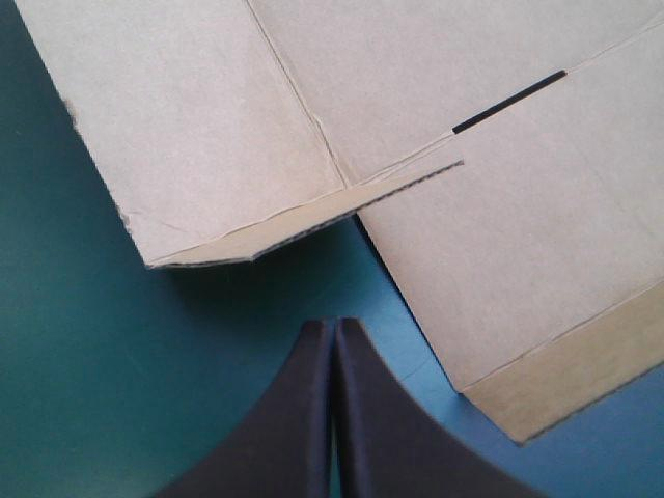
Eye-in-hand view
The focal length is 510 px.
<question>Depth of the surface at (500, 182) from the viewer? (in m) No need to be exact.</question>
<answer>Around 0.25 m</answer>
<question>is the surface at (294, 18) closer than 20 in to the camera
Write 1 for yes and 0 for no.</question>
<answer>1</answer>
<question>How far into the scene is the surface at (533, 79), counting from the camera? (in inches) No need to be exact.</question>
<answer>Around 11 in</answer>
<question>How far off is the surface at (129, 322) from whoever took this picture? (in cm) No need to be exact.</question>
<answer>Around 23 cm</answer>
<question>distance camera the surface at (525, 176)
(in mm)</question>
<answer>Around 255 mm</answer>
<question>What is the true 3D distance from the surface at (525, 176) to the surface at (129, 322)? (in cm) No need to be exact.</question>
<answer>Around 20 cm</answer>
